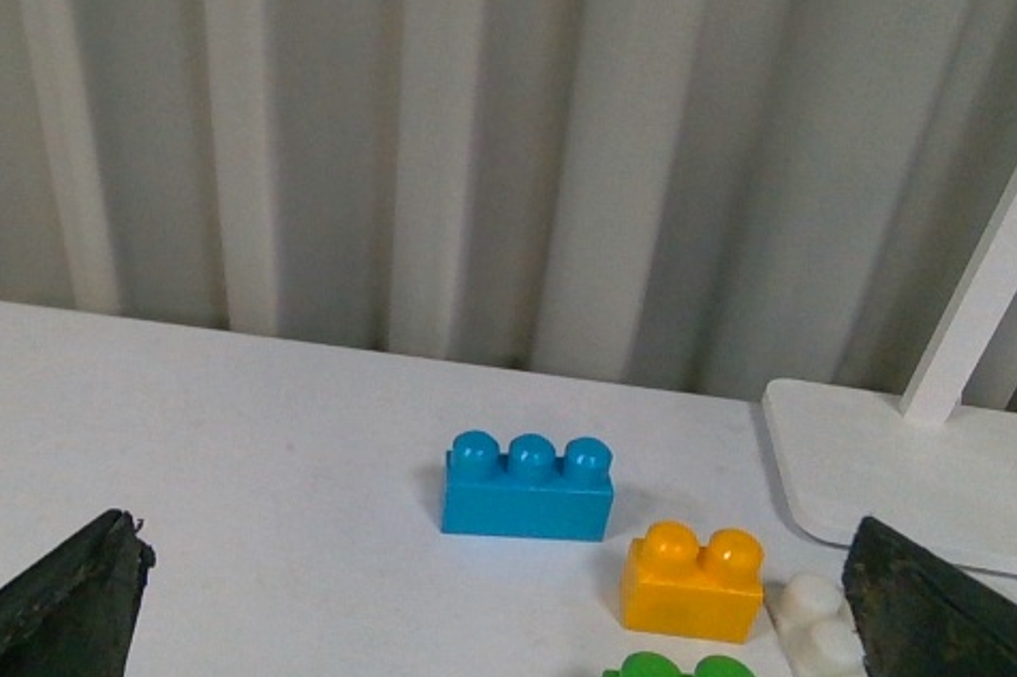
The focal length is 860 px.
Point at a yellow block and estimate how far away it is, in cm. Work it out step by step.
Location: (695, 579)
Endpoints: (623, 573), (763, 589)
Size in the image = sqrt((763 - 623)**2 + (589 - 573)**2) = 141 px
True size ~ 7.0 cm
Distance = focal length * true size / size in the image = 860 * 7.0 / 141 = 42.7 cm
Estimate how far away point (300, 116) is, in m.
0.65
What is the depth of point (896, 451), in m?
0.60
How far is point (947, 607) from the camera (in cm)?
8.1
